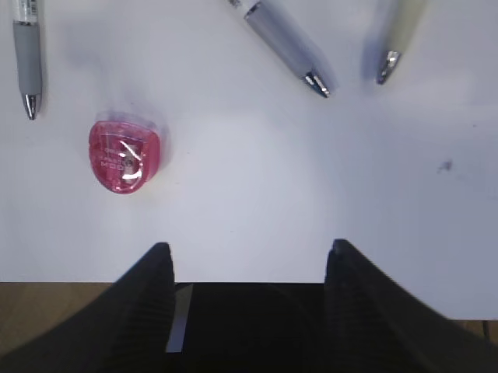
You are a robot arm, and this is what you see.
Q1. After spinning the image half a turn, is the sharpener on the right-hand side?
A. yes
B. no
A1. A

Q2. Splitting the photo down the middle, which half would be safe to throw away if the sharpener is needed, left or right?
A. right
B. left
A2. A

